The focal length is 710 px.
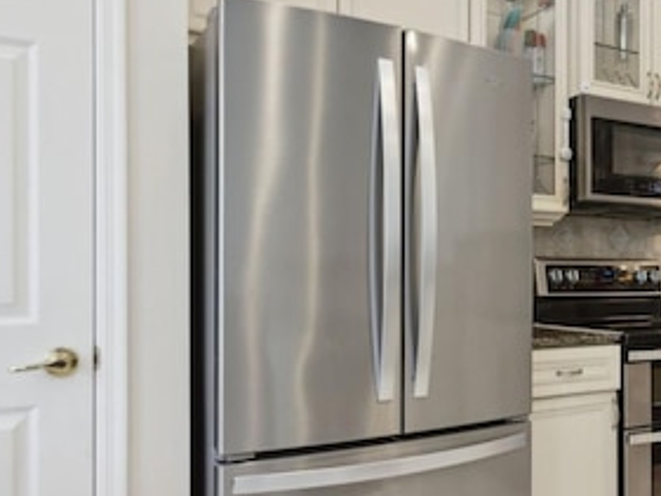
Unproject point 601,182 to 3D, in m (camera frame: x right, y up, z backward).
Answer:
(1.11, 0.28, -2.78)

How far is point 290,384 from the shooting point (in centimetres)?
182

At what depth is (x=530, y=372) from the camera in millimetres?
2125

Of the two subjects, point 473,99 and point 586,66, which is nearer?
point 473,99

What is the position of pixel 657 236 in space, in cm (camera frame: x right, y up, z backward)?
(163, 7, -332)

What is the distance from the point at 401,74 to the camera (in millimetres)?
1950

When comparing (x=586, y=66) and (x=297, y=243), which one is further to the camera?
(x=586, y=66)

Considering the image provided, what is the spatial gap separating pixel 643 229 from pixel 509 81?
1.60 metres

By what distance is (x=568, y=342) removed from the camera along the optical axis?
238 centimetres

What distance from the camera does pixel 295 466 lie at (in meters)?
1.82

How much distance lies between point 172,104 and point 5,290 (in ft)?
1.85

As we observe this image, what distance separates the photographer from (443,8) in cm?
269

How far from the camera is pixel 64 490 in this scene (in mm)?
1787

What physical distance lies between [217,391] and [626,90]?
2.14 m

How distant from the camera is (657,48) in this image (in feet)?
9.64

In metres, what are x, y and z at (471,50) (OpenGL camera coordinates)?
(0.41, 0.57, -2.05)

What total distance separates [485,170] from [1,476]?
140cm

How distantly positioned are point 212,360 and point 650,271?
7.27 feet

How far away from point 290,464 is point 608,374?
4.15 feet

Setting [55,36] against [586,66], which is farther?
[586,66]

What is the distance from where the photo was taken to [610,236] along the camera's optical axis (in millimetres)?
3217
